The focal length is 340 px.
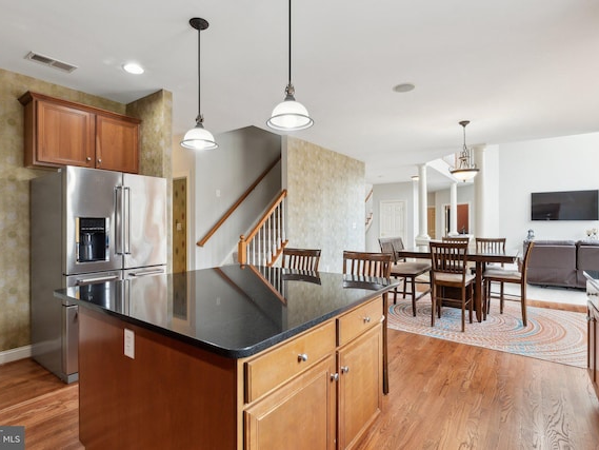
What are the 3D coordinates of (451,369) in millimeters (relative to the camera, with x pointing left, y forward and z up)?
(-1256, 2854, -1199)

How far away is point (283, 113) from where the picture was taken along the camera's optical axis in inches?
73.8

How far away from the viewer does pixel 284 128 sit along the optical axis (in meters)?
2.12

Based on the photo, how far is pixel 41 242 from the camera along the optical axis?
2.86m

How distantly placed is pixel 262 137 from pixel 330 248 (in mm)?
2494

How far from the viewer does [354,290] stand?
70.9 inches

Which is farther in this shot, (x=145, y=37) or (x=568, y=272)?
(x=568, y=272)

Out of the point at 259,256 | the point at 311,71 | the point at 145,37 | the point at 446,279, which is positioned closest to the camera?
the point at 145,37

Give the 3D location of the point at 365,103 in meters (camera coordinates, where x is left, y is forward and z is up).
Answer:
(-0.74, 3.84, 1.37)

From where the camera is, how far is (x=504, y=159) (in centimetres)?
992

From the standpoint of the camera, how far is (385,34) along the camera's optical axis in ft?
8.01

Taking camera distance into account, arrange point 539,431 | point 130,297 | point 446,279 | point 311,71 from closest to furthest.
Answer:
point 130,297 → point 539,431 → point 311,71 → point 446,279

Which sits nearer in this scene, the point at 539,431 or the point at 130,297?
the point at 130,297

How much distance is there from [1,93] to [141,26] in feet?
5.24

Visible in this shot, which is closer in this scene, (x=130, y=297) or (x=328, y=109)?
(x=130, y=297)

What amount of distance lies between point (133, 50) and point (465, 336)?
4.11m

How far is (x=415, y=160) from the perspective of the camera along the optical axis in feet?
24.2

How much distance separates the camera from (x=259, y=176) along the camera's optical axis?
6.42 m

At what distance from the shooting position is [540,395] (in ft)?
8.01

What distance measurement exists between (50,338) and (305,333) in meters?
2.62

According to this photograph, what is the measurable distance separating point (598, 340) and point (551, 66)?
2.30m

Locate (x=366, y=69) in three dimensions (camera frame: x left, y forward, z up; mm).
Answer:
(-587, 2988, 1370)

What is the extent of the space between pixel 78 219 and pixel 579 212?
10886 millimetres
